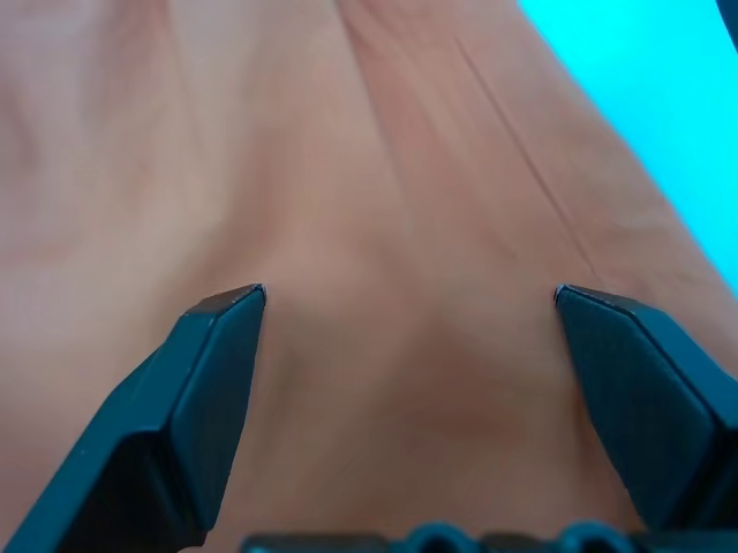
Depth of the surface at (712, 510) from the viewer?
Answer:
63 mm
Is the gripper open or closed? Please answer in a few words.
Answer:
The gripper is open.
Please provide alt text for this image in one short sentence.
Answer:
A robotic gripper is positioned over creased brownish fabric, with a bright cyan area at the upper right.
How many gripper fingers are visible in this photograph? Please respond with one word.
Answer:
Two
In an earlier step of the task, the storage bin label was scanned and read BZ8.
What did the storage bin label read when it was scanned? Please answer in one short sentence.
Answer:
The storage bin label read BZ8.
